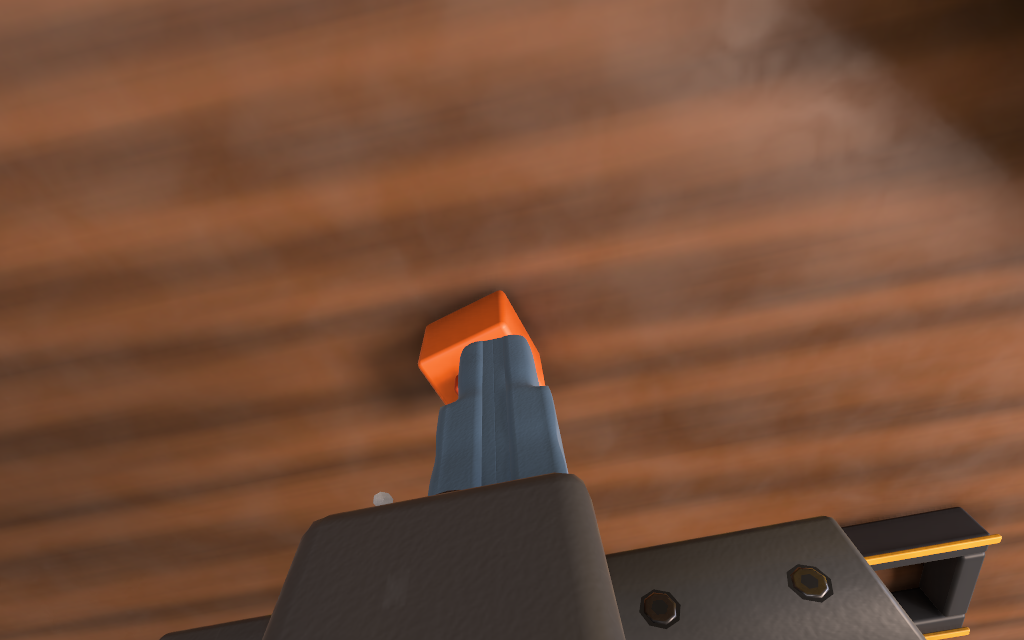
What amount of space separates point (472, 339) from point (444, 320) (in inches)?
1.42

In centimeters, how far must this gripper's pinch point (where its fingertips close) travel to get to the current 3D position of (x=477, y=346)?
1.6

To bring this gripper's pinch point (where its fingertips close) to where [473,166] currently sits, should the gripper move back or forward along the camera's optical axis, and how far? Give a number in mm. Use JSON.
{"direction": "forward", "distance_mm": 74}

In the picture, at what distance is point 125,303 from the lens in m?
0.254

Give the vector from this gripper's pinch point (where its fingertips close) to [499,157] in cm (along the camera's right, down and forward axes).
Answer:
(-0.3, -9.1, 7.3)

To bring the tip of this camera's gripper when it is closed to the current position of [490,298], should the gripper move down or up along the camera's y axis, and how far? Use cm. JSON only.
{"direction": "up", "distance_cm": 2.8}

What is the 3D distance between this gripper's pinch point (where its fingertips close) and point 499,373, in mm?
25

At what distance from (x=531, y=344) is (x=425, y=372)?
0.059m

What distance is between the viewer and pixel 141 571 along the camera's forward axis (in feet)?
1.114

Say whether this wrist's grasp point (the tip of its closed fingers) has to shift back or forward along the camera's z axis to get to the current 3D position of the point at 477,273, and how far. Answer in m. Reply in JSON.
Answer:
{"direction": "forward", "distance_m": 0.098}

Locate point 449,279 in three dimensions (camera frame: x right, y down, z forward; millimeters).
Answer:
(-31, -20, 256)

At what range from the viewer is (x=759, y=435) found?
1.020 ft

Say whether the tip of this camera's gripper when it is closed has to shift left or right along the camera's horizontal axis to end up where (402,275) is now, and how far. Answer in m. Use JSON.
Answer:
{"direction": "left", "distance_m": 0.052}

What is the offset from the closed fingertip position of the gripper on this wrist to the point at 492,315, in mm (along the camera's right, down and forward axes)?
(-6, -19, 78)

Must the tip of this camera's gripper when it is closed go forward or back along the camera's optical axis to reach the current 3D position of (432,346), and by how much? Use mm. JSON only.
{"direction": "forward", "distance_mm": 81}

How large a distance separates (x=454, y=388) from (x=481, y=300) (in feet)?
0.170

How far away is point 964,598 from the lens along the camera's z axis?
35.1 centimetres

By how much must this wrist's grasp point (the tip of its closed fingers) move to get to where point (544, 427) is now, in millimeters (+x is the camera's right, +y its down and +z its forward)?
(10, 6, -48)

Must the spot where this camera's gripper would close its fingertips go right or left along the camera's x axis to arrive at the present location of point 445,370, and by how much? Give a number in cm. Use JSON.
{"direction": "left", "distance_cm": 2.7}

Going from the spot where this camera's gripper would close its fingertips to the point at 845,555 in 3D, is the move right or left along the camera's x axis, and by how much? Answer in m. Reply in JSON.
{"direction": "right", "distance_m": 0.044}
